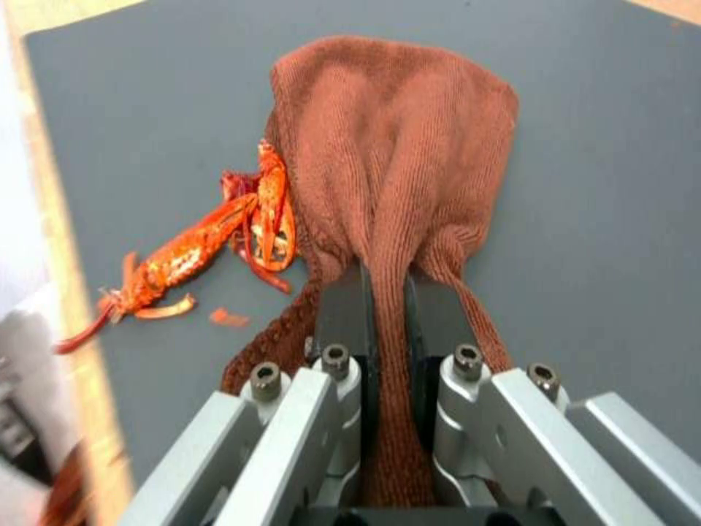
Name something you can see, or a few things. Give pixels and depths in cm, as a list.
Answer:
- rust-brown soft towel (393,146): 14.6 cm

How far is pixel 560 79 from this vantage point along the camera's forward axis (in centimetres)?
20.9

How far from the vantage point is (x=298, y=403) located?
0.07 metres

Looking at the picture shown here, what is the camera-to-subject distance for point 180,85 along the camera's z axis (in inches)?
8.58

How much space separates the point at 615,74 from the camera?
20.9 cm

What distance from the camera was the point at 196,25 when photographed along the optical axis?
257 mm

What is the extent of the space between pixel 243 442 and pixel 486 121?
0.478 feet

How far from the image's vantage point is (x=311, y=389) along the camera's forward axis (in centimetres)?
7.6

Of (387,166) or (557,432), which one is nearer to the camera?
(557,432)

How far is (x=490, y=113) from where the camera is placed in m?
0.17

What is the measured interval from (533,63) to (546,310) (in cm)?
13.7

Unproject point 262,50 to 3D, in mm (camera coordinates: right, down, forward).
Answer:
(-60, -108, 238)

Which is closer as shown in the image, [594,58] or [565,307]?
[565,307]

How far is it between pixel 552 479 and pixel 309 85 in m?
0.14

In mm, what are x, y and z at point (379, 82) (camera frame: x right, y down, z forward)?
(13, -64, 166)

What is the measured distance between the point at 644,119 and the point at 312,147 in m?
0.18

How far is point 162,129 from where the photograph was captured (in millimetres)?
199

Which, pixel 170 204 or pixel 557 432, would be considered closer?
pixel 557 432
